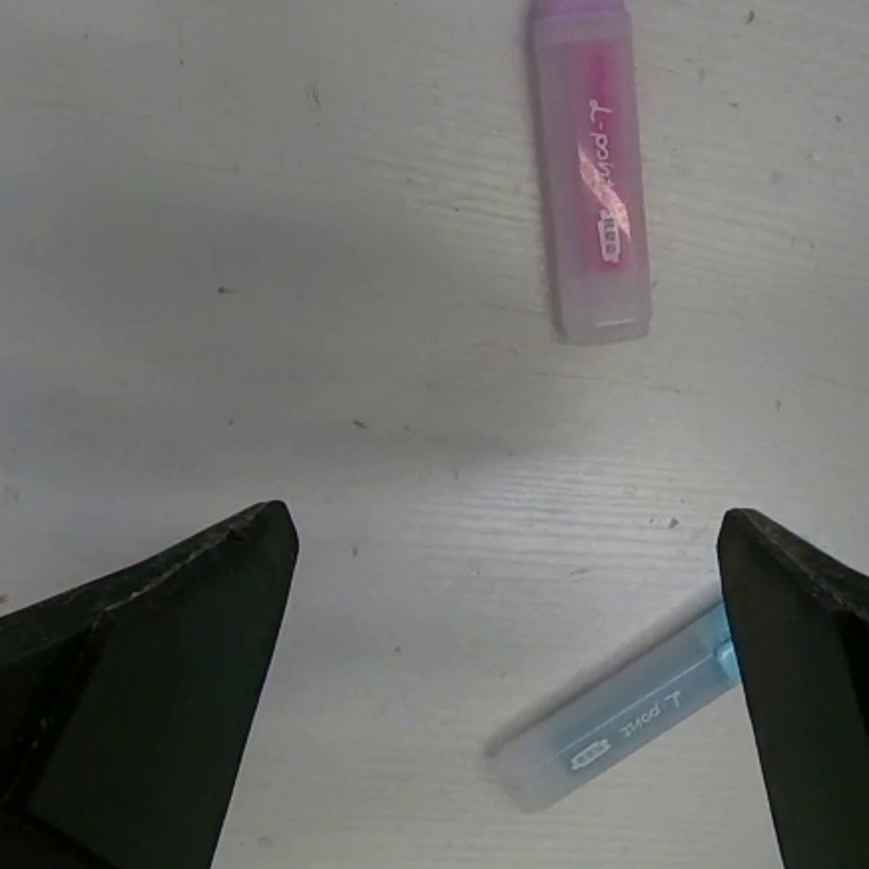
Question: In image terms, is the pale pink plastic marker at pixel (582, 34) left of the end effector?
Answer: No.

Question: gripper pushed 80 mm where it points... still short of the pale pink plastic marker at pixel (582, 34)?
Answer: Yes.

